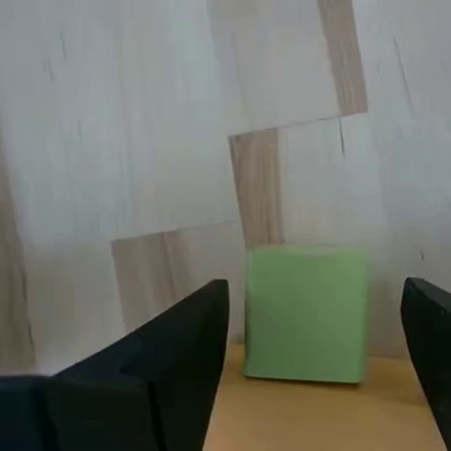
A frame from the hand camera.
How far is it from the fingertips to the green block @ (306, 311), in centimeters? Around 1.8 cm to the green block @ (306, 311).
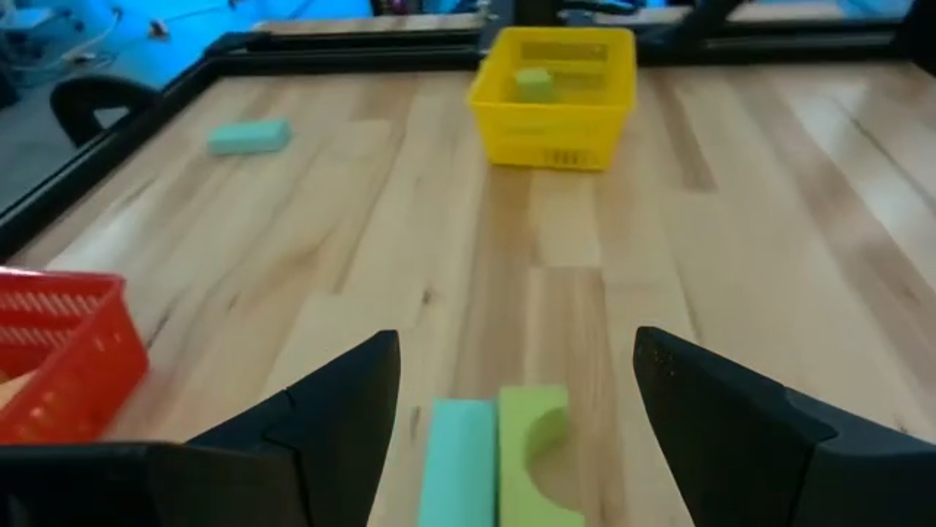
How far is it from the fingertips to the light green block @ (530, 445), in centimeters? Around 9.1 cm to the light green block @ (530, 445).
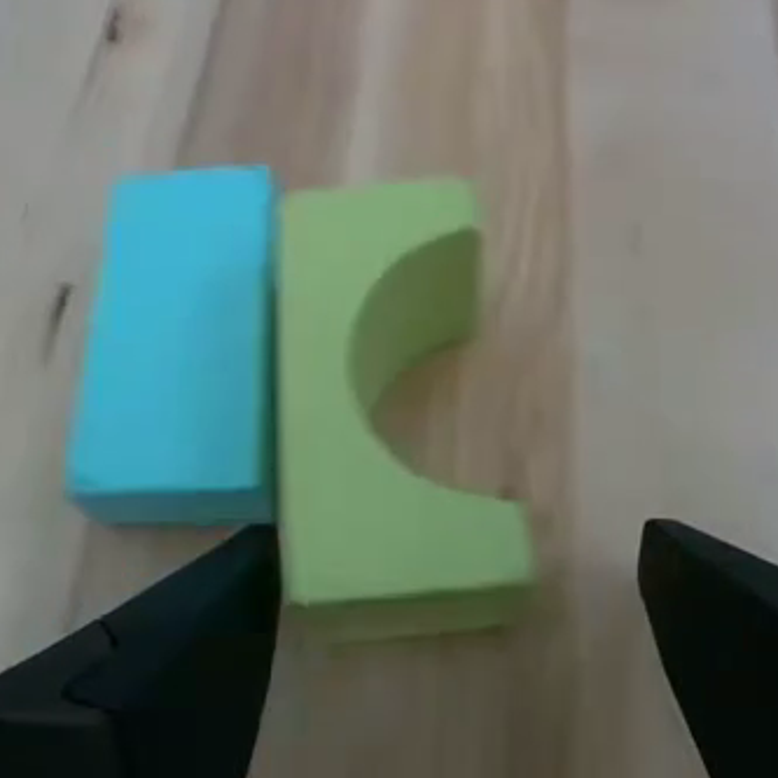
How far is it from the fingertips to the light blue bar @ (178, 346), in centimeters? Around 5.3 cm to the light blue bar @ (178, 346).
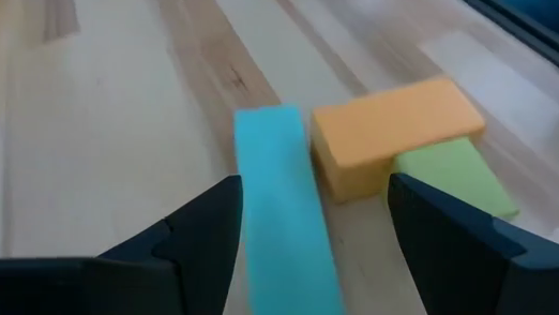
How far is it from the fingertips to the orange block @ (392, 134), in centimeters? Around 3.8 cm to the orange block @ (392, 134).
